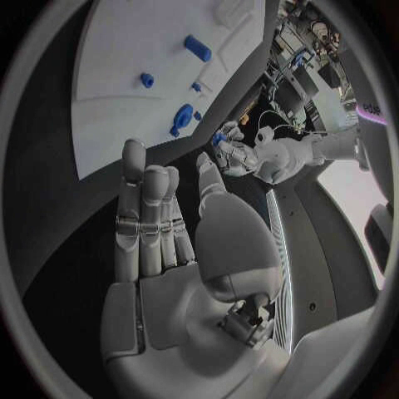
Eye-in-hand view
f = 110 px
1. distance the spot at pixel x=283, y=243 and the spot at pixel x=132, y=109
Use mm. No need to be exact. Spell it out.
two thousand two hundred sixty-four millimetres
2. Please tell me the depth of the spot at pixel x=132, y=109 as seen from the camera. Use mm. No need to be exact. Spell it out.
one hundred twenty-nine millimetres
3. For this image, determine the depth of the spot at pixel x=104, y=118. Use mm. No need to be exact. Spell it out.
one hundred millimetres
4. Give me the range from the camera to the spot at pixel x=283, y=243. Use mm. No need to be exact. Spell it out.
one thousand five hundred forty-six millimetres
